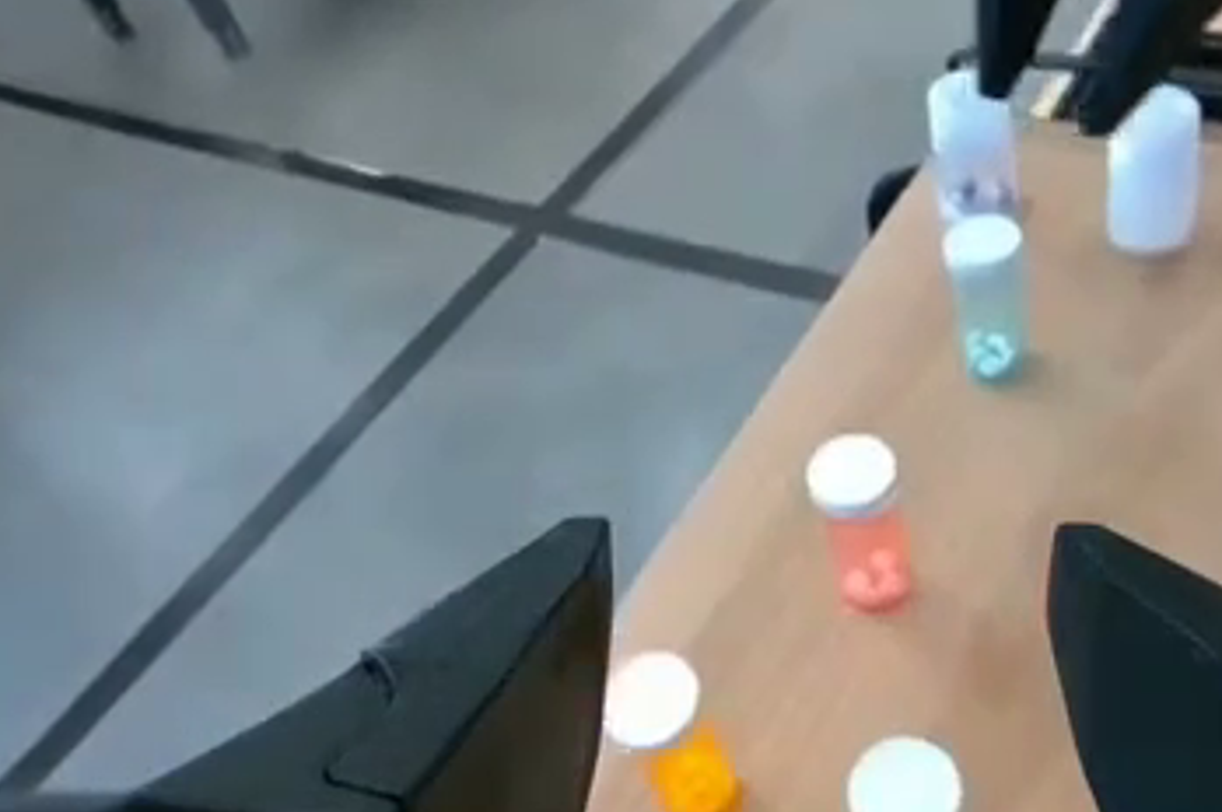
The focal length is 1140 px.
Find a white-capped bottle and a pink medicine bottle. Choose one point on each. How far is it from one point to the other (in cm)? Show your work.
White-capped bottle: pixel (1157, 138), depth ≈ 42.4 cm
Pink medicine bottle: pixel (856, 463), depth ≈ 33.4 cm
Offset across the image ≈ 16.8 cm
Depth offset = 42.4 − 33.4 = 9.0 cm
Distance = √(offset across the image² + depth offset²) = √(16.8² + 9.0²) = 19.1 cm
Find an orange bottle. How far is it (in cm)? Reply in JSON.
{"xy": [653, 698], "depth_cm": 29.4}
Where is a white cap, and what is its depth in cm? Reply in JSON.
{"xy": [901, 792], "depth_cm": 26.4}
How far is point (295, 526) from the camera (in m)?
1.833
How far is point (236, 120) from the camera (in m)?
2.845
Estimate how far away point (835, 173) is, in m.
2.177
